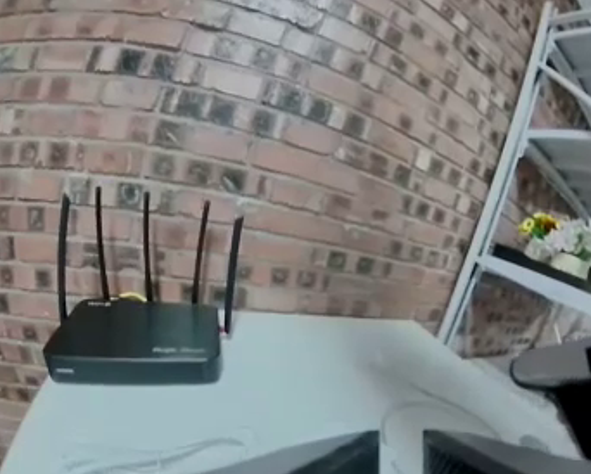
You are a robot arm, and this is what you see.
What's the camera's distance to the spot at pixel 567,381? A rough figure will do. 8 cm
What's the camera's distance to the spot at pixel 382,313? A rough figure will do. 68 cm
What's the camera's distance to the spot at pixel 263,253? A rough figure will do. 58 cm
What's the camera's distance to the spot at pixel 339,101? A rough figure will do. 55 cm
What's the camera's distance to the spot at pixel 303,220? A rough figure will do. 59 cm
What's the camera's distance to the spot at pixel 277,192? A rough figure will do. 57 cm
